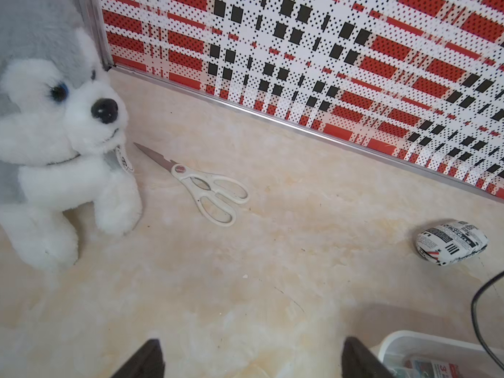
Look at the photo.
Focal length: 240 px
### Teleop check — nudging the hand 20 cm forward, would it still be short of the scissors near (200, 183)?
Yes

### Fingertips to the plush dog near (1, 57): how far in cm?
19.8

### So is the scissors near (200, 183) left of the fingers, or right of them?
left

